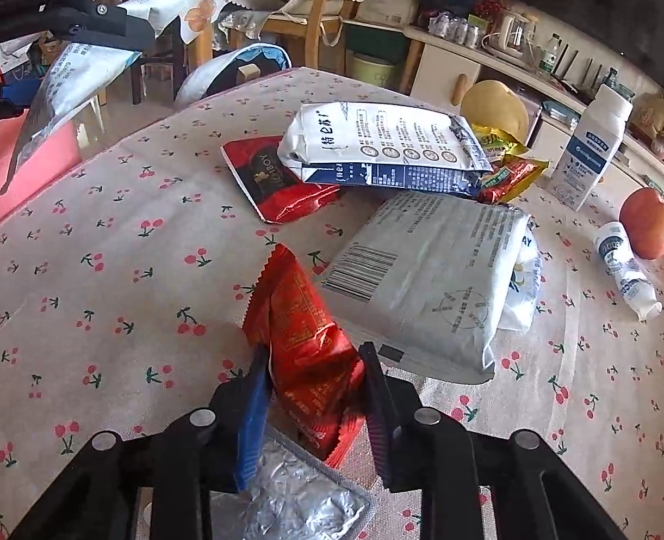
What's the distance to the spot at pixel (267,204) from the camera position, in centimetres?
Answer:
20.1
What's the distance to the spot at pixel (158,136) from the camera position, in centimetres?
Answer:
25.5
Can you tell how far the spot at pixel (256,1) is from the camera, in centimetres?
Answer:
104.5
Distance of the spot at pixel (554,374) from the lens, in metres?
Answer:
0.152
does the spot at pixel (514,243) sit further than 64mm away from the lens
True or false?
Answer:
true
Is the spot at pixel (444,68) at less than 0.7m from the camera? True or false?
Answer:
false
